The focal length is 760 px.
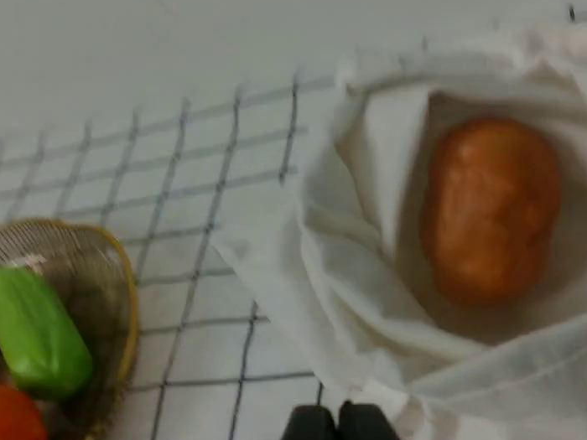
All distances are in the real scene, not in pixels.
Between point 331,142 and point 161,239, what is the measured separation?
170mm

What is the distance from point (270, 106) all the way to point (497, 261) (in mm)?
248

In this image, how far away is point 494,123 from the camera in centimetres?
39.8

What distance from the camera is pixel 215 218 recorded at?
0.51 m

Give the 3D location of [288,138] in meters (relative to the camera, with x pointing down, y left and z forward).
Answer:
(-0.056, 0.003, 0.531)

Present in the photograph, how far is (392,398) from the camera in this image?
13.44 inches

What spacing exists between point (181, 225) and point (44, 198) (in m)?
0.15

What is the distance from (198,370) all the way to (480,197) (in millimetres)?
190

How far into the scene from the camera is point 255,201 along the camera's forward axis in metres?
0.51

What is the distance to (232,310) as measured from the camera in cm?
46.2

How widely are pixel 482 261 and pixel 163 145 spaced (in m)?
0.29

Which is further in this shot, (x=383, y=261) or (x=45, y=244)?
(x=45, y=244)

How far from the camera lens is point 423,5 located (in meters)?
0.52

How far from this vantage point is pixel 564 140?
1.302 feet

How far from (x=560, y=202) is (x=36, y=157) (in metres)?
0.44

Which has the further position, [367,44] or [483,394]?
[367,44]

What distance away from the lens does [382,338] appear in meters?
0.34

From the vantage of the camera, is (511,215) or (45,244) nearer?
(511,215)

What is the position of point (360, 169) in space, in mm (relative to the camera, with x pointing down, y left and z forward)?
(-27, -35, 403)

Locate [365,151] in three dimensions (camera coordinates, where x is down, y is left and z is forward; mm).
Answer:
(-36, -38, 404)

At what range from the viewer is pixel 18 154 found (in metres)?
0.65
